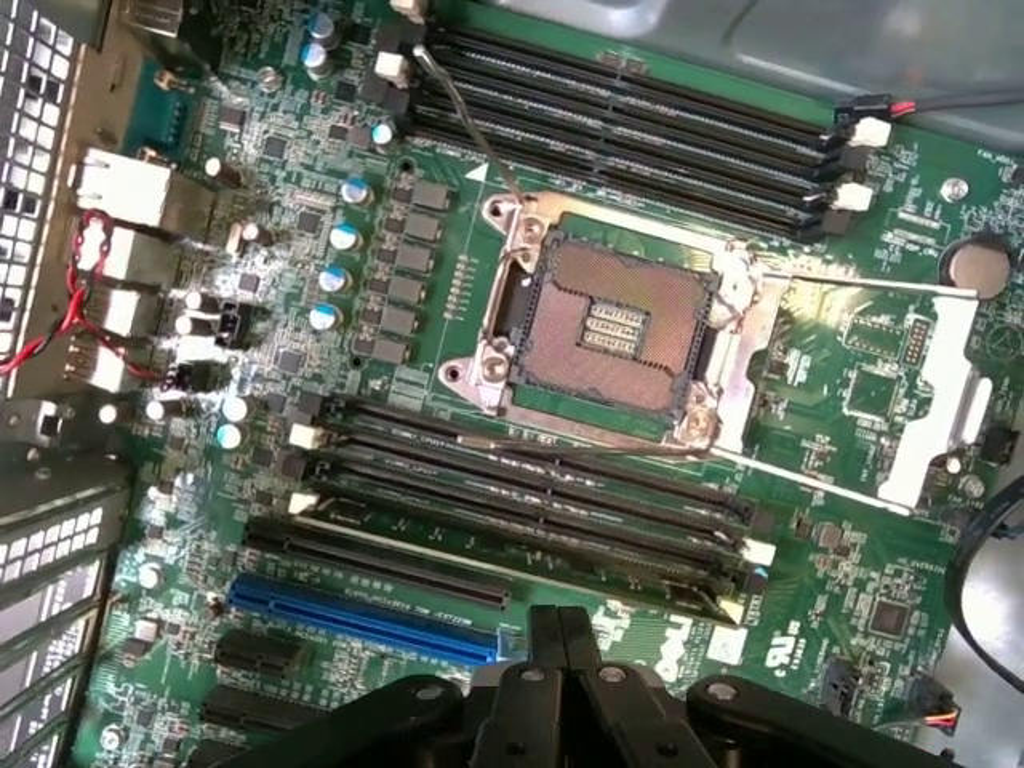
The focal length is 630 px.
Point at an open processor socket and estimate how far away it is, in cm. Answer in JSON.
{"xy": [616, 330], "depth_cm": 21.1}
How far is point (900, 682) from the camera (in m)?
0.219
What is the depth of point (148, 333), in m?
0.204
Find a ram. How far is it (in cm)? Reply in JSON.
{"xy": [528, 548], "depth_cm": 20.4}
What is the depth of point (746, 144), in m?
0.205
